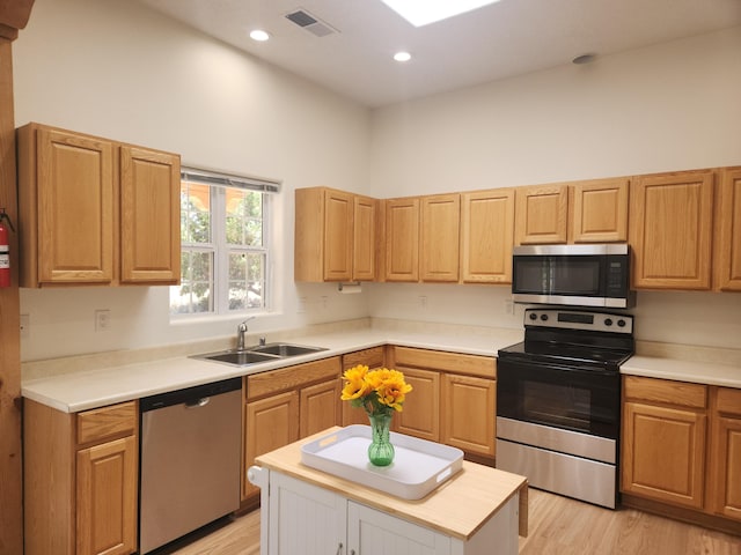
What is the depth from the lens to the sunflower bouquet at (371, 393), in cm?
172.6
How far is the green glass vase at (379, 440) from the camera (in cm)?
180.7
